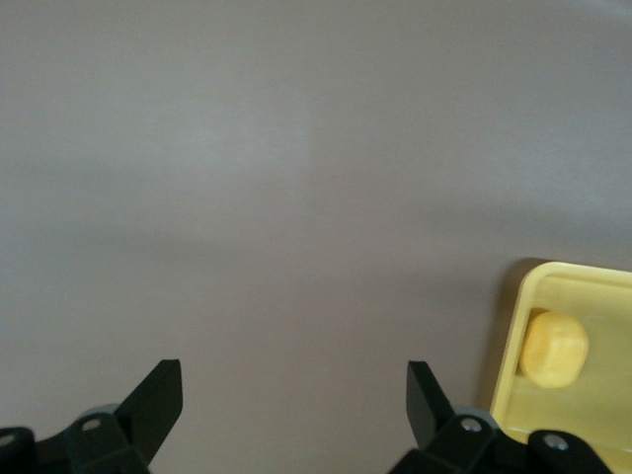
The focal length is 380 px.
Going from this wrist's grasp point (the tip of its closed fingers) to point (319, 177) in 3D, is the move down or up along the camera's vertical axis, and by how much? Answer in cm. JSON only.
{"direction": "up", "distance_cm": 14.4}

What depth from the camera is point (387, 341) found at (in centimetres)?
51.4

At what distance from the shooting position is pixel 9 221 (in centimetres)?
57.4

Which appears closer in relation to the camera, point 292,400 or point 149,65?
point 149,65

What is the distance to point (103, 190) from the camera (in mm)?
541

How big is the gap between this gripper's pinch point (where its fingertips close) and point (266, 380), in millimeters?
417

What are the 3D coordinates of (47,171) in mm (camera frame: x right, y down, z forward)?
(-393, -101, 550)

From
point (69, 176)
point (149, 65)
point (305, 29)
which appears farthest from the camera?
point (69, 176)

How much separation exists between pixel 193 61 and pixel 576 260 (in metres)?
0.541

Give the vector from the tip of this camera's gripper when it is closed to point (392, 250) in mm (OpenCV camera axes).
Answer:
(105, -50, 329)

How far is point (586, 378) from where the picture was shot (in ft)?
1.580

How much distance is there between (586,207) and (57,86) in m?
0.705

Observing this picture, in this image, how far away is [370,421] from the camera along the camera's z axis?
0.537 metres

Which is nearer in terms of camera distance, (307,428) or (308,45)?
(308,45)

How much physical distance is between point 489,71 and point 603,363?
0.387m

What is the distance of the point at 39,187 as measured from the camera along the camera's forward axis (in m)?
0.556

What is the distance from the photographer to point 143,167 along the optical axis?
0.526m

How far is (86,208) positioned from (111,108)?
148mm

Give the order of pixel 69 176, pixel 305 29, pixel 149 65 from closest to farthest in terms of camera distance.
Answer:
1. pixel 305 29
2. pixel 149 65
3. pixel 69 176

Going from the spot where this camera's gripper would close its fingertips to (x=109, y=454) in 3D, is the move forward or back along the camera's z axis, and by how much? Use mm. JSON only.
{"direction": "back", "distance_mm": 73}

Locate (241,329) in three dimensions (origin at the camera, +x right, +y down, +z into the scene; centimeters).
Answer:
(-11.0, 12.5, 54.4)

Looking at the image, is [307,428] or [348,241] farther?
[307,428]

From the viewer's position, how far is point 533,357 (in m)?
0.461

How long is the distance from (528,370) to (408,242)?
0.214m

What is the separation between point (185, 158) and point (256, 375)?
32.1 cm

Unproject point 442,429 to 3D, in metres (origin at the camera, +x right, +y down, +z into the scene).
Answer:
(0.035, 0.053, 0.107)

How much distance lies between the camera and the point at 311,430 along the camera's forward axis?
553 millimetres
